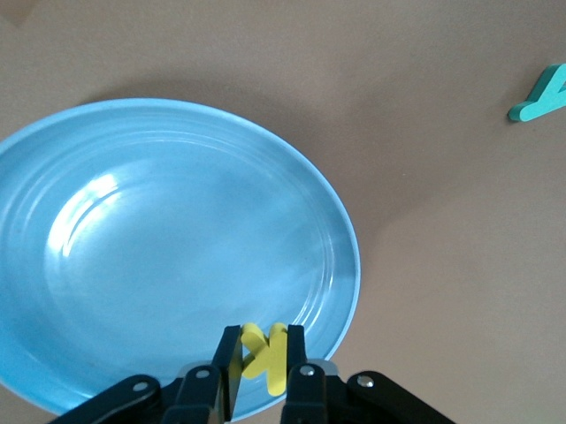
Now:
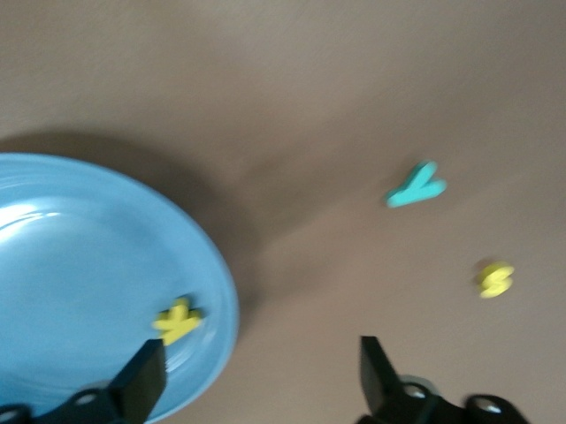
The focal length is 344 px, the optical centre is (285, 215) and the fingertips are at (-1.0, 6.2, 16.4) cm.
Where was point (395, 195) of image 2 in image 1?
[528, 106]
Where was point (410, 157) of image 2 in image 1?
[534, 65]
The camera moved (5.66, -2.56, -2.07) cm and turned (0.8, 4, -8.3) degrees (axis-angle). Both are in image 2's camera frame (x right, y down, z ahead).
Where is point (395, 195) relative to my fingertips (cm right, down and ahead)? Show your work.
In image 1: (528, 106)
Lens distortion: small
With the camera's turn undone = (528, 106) rotated by (-0.8, -4, 8.3) degrees = (505, 149)
Disparity in x = 505 − 395 = 110 px
Pixels from centre = 505 − 285 = 220 px
Depth = (focal length × move right − pixels from centre × move ahead) / disparity = (344 × 5.66 − 220 × (-2.07)) / 110 = (1947.04 − (-455.4)) / 110 = 2402.44 / 110 = 21.8 cm
Right of the camera = (x − centre x) × depth / focal length = (395 − 285) × 21.8 / 344 = 7.0 cm
Down from the camera = (y − centre y) × depth / focal length = (195 − 215) × 21.8 / 344 = -1.3 cm
Offset = (right, down, depth) − fingertips = (7.0, -1.3, 21.8) − (-1.0, 6.2, 16.4) = (8.0, -7.5, 5.4) cm
Between the fingers? no
